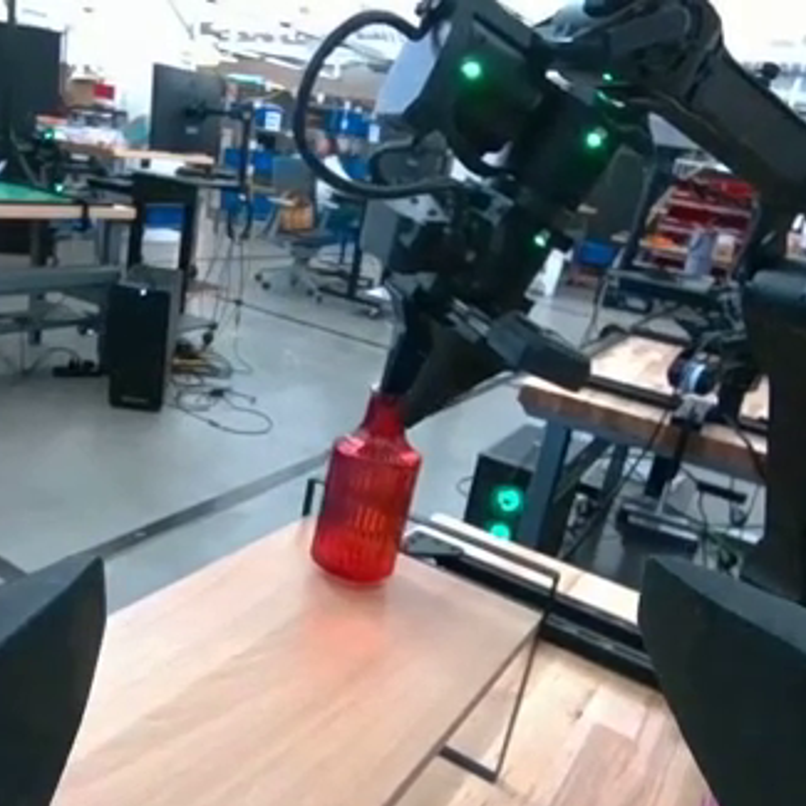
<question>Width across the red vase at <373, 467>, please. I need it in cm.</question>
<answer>That'd be about 5.7 cm.</answer>
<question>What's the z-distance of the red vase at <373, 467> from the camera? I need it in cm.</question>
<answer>That's 52.2 cm.</answer>
